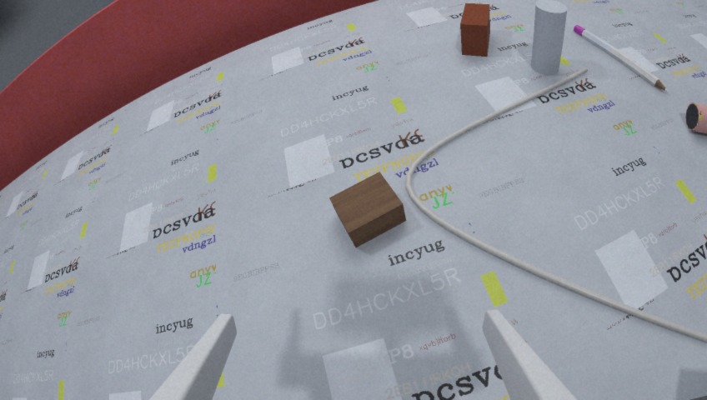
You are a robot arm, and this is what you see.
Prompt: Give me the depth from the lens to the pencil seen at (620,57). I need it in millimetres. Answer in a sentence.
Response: I'd say 280 millimeters.

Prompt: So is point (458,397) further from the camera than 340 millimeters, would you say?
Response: Nope.

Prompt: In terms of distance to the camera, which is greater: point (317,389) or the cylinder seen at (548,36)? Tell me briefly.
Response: Probably the cylinder seen at (548,36).

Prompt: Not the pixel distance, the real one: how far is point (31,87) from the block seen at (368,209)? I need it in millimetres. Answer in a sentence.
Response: It's about 665 millimeters.

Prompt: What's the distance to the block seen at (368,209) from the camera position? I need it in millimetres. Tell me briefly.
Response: Roughly 227 millimeters.

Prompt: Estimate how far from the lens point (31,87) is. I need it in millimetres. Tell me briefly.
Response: 434 millimeters from the camera.

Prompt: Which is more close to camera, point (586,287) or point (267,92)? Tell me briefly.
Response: Going with point (586,287).

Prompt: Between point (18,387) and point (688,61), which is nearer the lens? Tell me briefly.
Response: Point (18,387), by the look of it.

